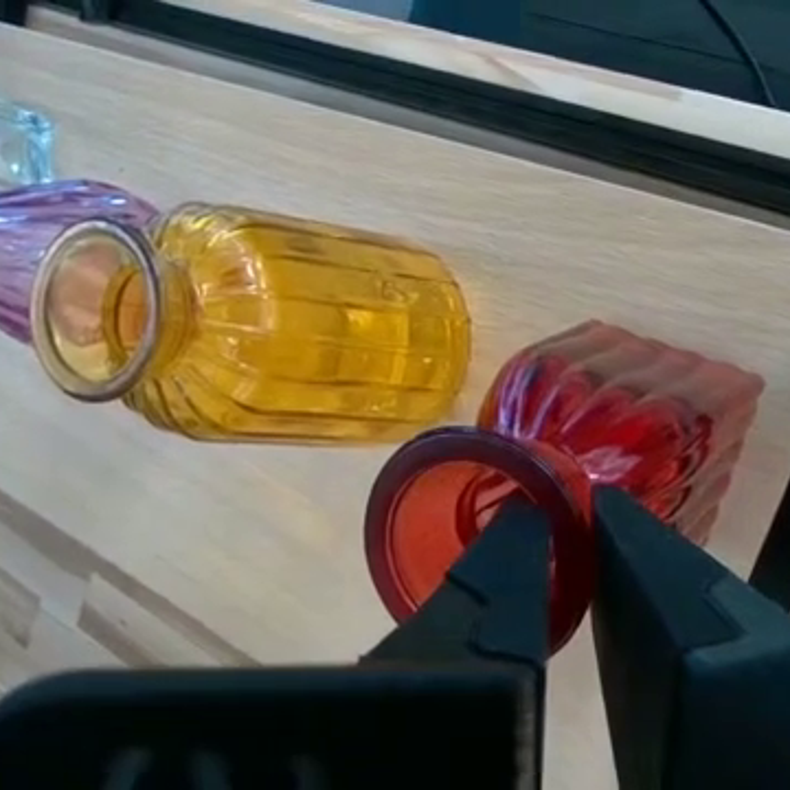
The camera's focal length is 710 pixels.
Would taping a card over the right half of the image leave the yellow bottle at (268,328) mostly uncovered? Answer: Yes
In a mirrored copy of the camera image, which side of the vase at (619,413) would the yellow bottle at (268,328) appear on: left or right? Answer: Right
